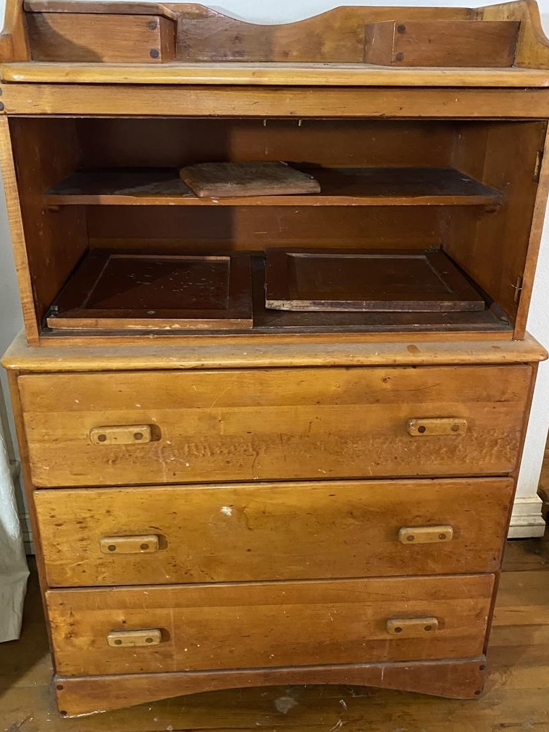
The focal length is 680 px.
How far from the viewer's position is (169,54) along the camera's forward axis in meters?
1.35

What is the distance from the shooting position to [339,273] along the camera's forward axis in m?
1.59

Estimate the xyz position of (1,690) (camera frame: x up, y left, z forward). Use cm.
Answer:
(-81, 68, 172)

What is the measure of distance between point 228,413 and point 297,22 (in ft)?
2.98

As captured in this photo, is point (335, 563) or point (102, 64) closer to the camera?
point (102, 64)

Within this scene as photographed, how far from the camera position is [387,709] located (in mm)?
1691

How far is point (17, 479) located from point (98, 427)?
2.77 ft

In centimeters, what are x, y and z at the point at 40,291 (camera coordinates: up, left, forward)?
(15, 46, 134)

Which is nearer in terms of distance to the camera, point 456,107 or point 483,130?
point 456,107

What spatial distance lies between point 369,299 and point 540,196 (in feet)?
1.27

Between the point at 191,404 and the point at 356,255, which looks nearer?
the point at 191,404

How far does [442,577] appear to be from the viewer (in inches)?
61.3

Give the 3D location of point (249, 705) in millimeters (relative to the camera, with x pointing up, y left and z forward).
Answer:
(-837, 63, 1701)

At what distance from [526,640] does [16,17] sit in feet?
6.34

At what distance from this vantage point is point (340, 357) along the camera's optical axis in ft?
4.33

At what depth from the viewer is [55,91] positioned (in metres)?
1.14

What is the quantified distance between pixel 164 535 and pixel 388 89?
3.27 ft

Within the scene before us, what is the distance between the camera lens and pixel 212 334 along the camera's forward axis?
53.1 inches

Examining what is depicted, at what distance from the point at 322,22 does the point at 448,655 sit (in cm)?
151

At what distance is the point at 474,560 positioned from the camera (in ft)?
5.07

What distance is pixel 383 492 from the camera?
1458 millimetres
